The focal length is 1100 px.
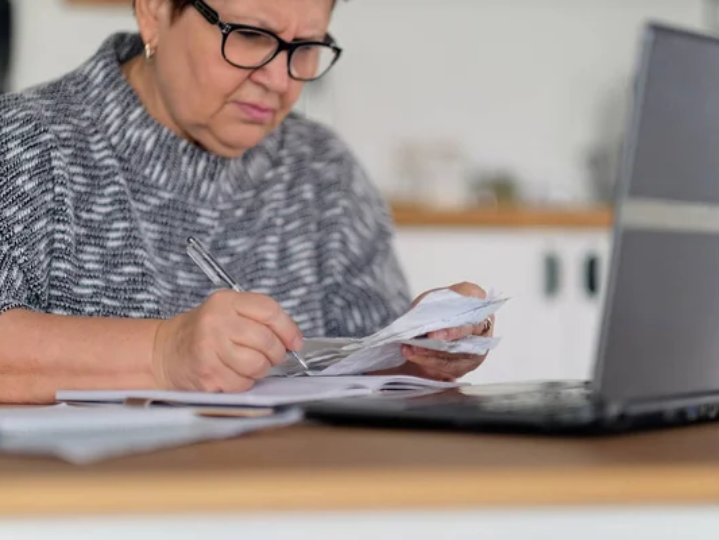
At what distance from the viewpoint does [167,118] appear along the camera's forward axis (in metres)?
1.39

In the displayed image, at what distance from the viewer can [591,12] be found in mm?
3165

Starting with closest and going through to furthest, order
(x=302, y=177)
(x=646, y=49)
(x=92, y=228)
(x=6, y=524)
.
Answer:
(x=6, y=524) < (x=646, y=49) < (x=92, y=228) < (x=302, y=177)

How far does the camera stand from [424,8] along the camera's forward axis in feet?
10.2

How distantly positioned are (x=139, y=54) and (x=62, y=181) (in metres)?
0.30

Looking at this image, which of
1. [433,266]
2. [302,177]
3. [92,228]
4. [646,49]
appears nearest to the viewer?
[646,49]

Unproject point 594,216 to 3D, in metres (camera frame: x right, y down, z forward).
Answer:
(0.60, -0.14, 2.83)

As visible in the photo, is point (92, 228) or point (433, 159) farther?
point (433, 159)

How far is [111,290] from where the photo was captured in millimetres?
1280

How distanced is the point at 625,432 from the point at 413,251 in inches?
82.4

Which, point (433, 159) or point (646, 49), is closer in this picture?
point (646, 49)

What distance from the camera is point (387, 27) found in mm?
3118

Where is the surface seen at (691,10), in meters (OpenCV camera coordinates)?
(0.97, -0.76, 3.19)

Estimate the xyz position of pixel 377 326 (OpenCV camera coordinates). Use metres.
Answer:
(0.02, 0.07, 1.43)

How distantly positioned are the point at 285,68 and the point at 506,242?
1590mm

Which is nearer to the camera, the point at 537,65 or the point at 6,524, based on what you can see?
the point at 6,524

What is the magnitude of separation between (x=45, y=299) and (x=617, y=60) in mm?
2333

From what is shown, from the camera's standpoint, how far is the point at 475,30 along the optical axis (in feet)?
10.3

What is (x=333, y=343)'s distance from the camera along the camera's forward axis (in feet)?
3.71

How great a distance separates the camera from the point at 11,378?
1.00 meters

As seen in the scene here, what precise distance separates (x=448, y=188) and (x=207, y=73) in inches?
69.3

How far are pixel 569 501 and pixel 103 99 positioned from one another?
3.20 feet

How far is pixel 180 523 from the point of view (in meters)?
0.49
